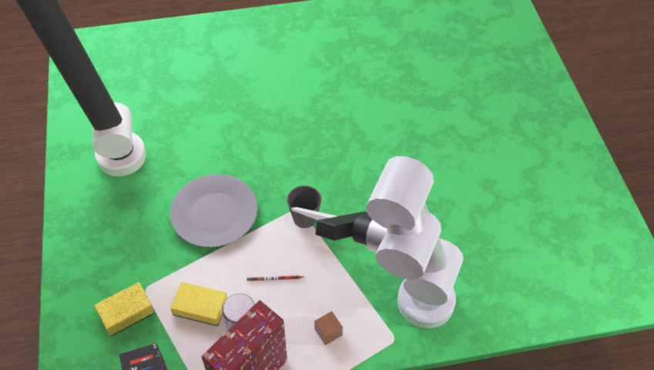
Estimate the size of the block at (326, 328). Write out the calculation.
Actual size: about 5.0 cm
Edge pixels: (317, 334), (339, 321)
Size in pixels = sqrt((339 - 317)^2 + (334 - 321)^2) = 26 px
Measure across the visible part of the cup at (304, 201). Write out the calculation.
Actual size: about 9.5 cm
Edge pixels: (304, 185), (304, 227)
Size in pixels = 227 - 185 = 42 px
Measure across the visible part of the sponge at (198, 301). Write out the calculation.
Actual size: about 7.1 cm
Edge pixels: (194, 320), (202, 287)
Size in pixels = sqrt((202 - 194)^2 + (320 - 287)^2) = 34 px
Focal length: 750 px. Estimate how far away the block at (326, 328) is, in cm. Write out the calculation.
Depth = focal length * actual size / size in pixels = 750 * 5.0 / 26 = 144.2 cm
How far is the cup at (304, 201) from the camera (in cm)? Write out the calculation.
Depth = focal length * actual size / size in pixels = 750 * 9.5 / 42 = 169.6 cm
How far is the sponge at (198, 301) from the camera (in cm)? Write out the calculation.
Depth = focal length * actual size / size in pixels = 750 * 7.1 / 34 = 156.6 cm
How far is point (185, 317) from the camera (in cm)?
155.8
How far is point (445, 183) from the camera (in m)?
1.77
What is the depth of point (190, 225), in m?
1.69
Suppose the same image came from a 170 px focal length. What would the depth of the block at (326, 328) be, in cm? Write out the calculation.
Depth = focal length * actual size / size in pixels = 170 * 5.0 / 26 = 32.7 cm
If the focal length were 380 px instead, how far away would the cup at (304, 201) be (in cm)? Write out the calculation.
Depth = focal length * actual size / size in pixels = 380 * 9.5 / 42 = 86.0 cm
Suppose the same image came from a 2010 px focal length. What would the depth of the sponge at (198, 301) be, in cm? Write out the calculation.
Depth = focal length * actual size / size in pixels = 2010 * 7.1 / 34 = 419.7 cm
